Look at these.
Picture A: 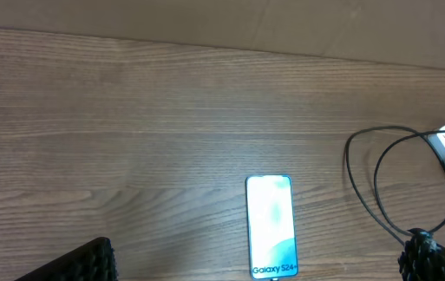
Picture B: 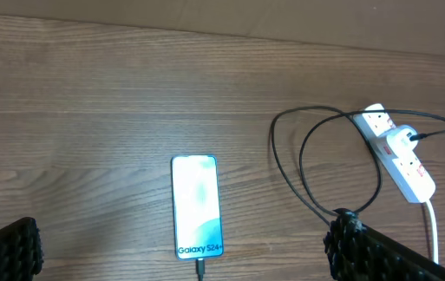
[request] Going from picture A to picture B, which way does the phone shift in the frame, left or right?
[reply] Left.
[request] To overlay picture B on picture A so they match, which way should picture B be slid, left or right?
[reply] Right.
